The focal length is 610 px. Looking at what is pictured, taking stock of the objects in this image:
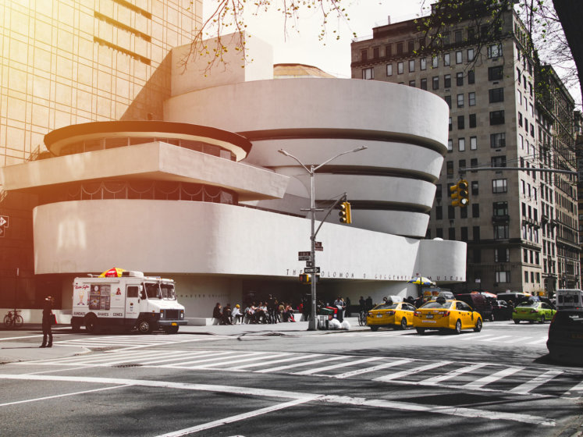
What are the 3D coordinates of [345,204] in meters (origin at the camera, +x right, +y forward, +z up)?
(2.75, 31.05, 0.74)

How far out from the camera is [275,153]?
6124 cm

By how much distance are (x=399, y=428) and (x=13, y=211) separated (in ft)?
155

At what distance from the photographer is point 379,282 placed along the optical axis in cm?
6719

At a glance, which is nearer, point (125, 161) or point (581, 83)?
point (581, 83)

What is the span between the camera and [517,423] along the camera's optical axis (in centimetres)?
876

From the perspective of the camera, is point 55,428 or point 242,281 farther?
point 242,281

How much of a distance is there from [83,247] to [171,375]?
30.1m

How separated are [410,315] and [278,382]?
22171 mm

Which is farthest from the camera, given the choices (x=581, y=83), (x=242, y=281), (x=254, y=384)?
(x=242, y=281)

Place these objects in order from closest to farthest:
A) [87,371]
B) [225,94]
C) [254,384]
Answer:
1. [254,384]
2. [87,371]
3. [225,94]

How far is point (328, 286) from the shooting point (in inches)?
2527

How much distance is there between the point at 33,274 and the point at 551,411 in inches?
1868

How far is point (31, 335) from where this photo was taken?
30.3m

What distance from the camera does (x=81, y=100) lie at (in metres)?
56.3

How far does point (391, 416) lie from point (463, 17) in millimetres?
9325

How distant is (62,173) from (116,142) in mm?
4805

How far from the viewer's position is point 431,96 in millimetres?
68260

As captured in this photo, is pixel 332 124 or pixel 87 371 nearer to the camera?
pixel 87 371

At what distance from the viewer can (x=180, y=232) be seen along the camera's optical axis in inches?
1618

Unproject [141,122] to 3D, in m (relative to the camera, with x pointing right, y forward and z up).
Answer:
(-10.88, 43.93, 6.94)

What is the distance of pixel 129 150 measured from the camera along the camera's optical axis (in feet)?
131

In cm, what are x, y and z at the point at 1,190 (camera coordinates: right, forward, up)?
(-2324, 4828, 222)
